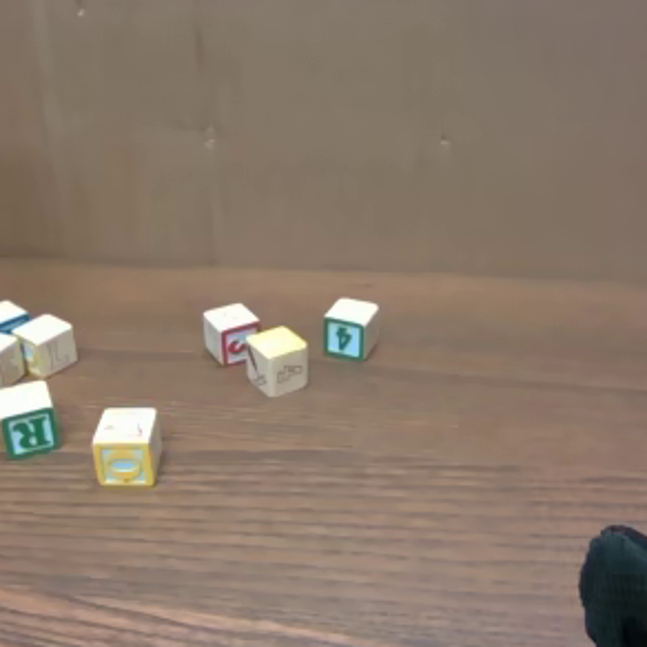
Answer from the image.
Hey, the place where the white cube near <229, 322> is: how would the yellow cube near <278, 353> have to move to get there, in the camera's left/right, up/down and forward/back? Left: 30 mm, up: 18 mm, forward: 40 mm.
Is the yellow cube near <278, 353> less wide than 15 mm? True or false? False.
